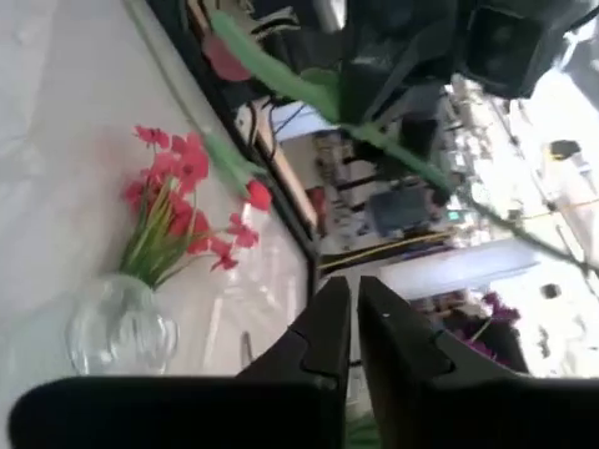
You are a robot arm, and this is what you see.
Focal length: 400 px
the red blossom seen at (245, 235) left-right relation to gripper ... left
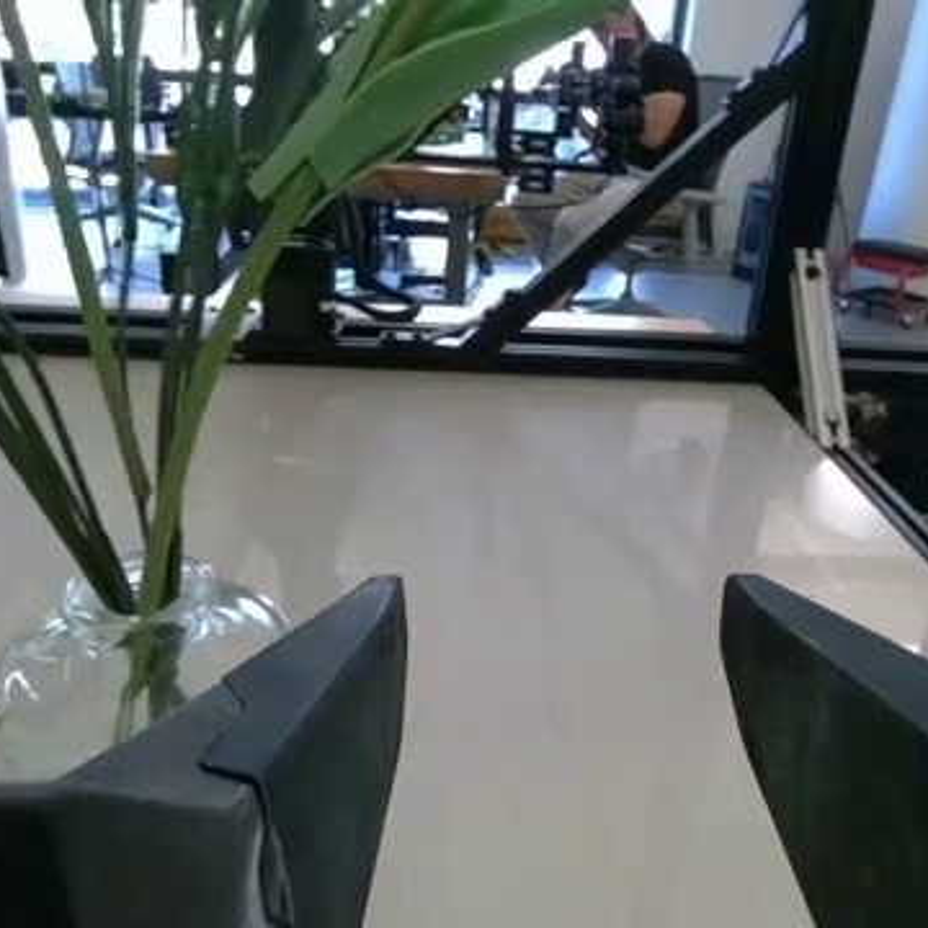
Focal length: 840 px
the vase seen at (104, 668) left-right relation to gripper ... left
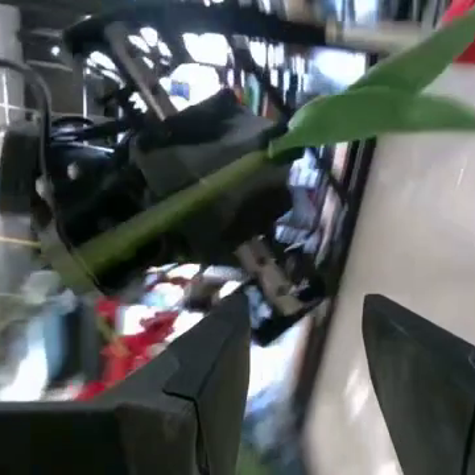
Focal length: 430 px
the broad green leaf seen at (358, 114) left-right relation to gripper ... right
